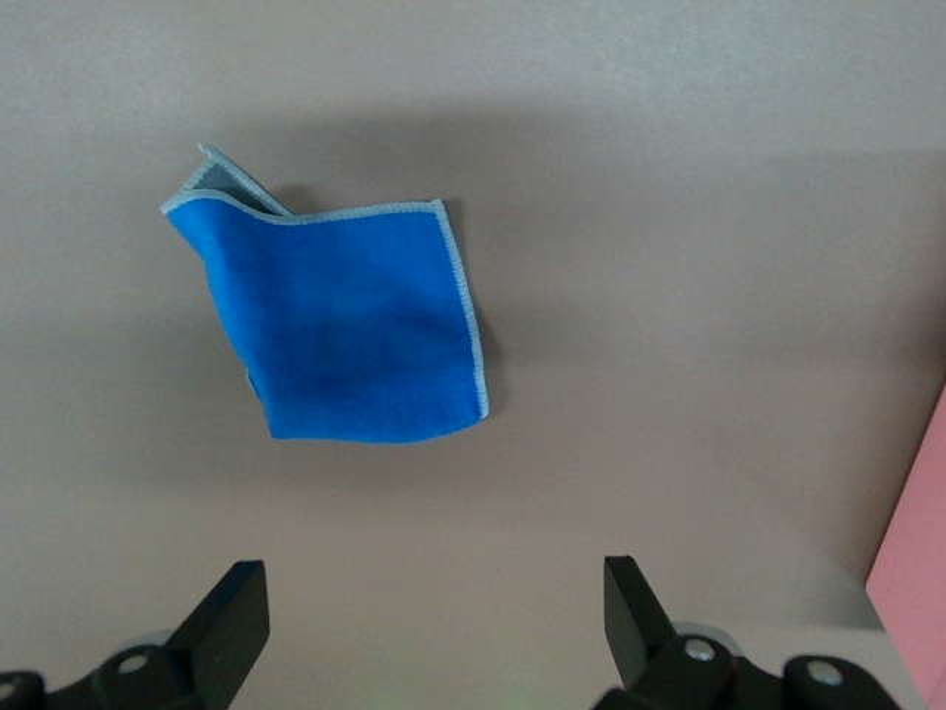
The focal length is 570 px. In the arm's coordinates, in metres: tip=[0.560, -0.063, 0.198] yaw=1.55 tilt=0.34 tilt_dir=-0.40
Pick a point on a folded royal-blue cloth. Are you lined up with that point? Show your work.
Folded royal-blue cloth: at (342, 324)
Spot straight below the gripper: (497, 317)
Gap right in the image: about -0.091 m
Gap up in the image: about -0.001 m
Image right, in the arm's axes = (cos(yaw), sin(yaw)) = (cos(1.55), sin(1.55)) = (0.021, 1.000)
Image up, in the arm's axes = (-sin(yaw), cos(yaw)) = (-1.000, 0.021)
Move = gap right * image right + gap up * image up = -0.091 * (0.021, 1.000) + (-0.001) * (-1.000, 0.021) = (-0.001, -0.091) m
New position = tip + move = (0.560, -0.063) + (-0.001, -0.091) = (0.559, -0.154) m
Distance to move = sqrt((-0.001)^2 + (-0.091)^2) = 0.091 m
Lined up (within 0.02 m)? 0.091 >= 0.02, so no
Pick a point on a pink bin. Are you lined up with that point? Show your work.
Pink bin: at (917, 548)
Spot straight below the gripper: (497, 317)
Gap right in the image: about 0.258 m
Gap up in the image: about -0.127 m
Image right, in the arm's axes = (cos(yaw), sin(yaw)) = (cos(1.55), sin(1.55)) = (0.021, 1.000)
Image up, in the arm's axes = (-sin(yaw), cos(yaw)) = (-1.000, 0.021)
Move = gap right * image right + gap up * image up = 0.258 * (0.021, 1.000) + (-0.127) * (-1.000, 0.021) = (0.132, 0.255) m
New position = tip + move = (0.560, -0.063) + (0.132, 0.255) = (0.692, 0.192) m
Distance to move = sqrt(0.132^2 + 0.255^2) = 0.287 m
Lined up (within 0.02 m)? 0.287 >= 0.02, so no
